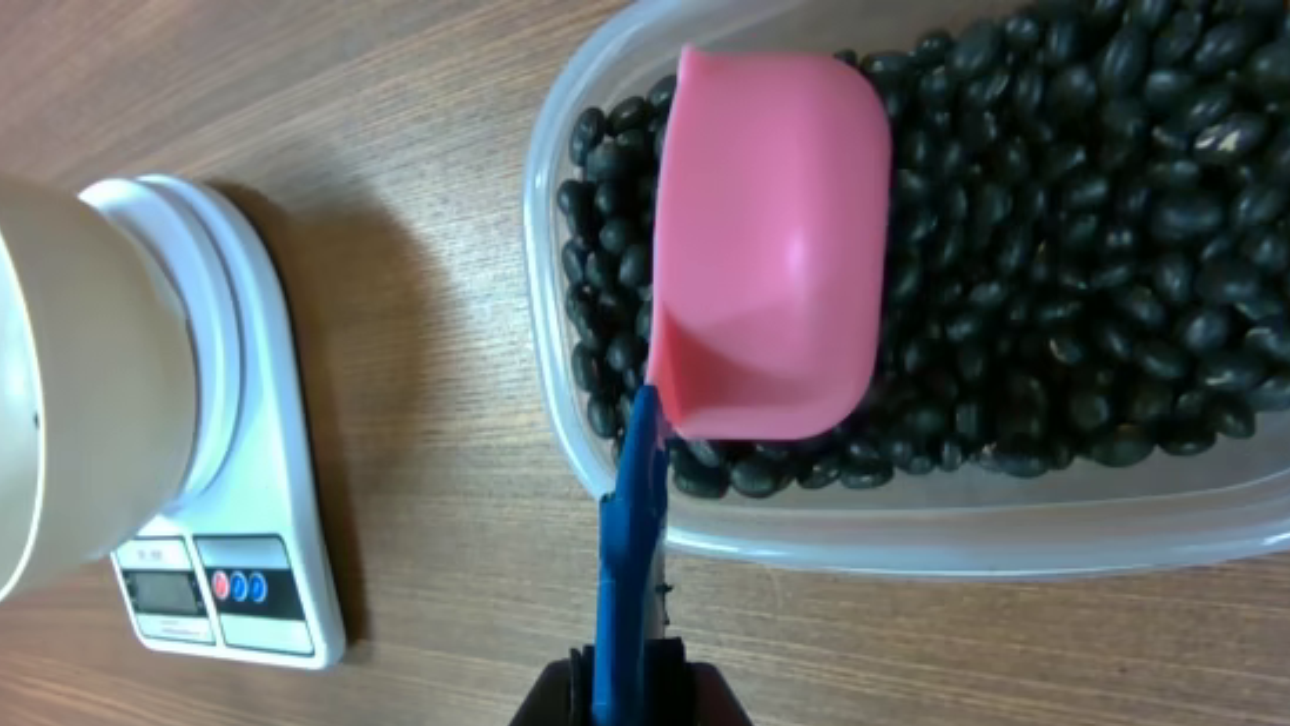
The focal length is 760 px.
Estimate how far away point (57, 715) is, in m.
0.486
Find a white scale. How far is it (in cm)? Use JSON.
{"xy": [224, 572], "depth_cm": 33.7}
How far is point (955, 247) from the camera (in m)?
0.158
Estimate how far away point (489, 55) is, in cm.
26.1
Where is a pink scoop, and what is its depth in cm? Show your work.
Pixel: (771, 212)
Edges: (753, 438), (784, 54)
Size in pixels = sqrt((784 - 753)^2 + (438 - 54)^2) = 385 px
Actual size ≈ 6.6 cm
Distance from the camera = focal length * actual size / size in pixels = 760 * 6.6 / 385 = 13.0 cm
